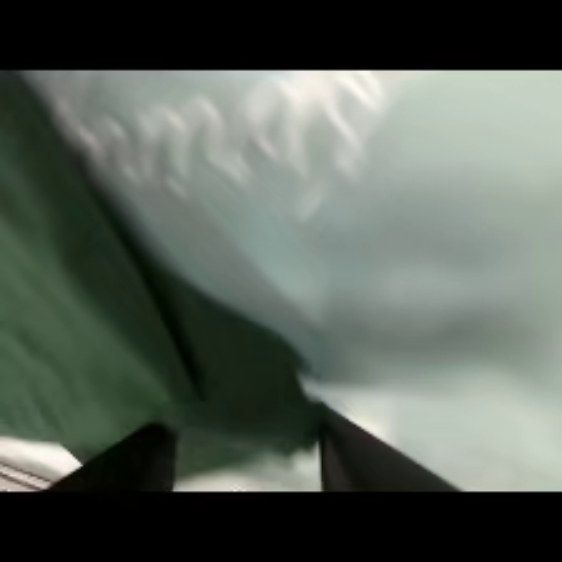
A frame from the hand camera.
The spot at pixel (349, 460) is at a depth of sixteen centimetres.
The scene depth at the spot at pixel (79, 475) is fourteen centimetres.
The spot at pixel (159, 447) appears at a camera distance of sixteen centimetres.
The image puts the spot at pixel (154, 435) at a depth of seventeen centimetres.
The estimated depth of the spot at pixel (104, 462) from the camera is fourteen centimetres.
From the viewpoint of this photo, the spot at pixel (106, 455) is fifteen centimetres away.
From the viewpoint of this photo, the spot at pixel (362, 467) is fifteen centimetres away.
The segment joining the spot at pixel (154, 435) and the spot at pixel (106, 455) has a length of two centimetres.
